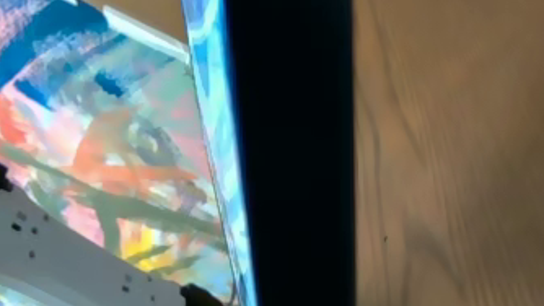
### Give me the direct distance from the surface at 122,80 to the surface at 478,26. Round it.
approx 66 centimeters

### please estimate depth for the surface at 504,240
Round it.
Maybe 40 centimeters.

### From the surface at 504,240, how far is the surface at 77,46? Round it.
About 79 centimeters.

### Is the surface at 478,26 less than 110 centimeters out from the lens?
Yes.

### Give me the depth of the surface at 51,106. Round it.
Its depth is about 102 centimeters.

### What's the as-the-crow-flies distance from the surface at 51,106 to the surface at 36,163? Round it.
17 centimeters or so.

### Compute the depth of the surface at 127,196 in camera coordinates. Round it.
Roughly 119 centimeters from the viewpoint.

